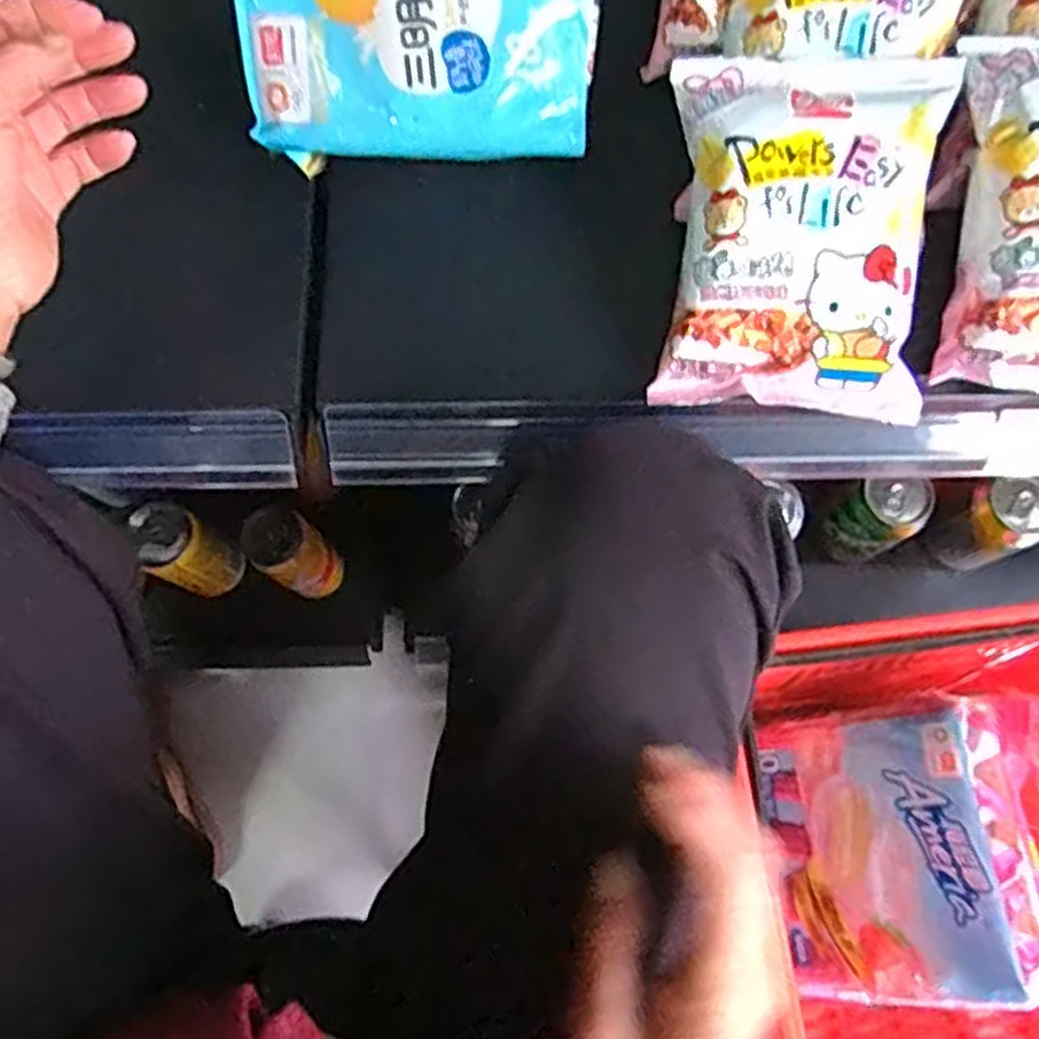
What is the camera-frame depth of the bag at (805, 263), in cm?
44.4
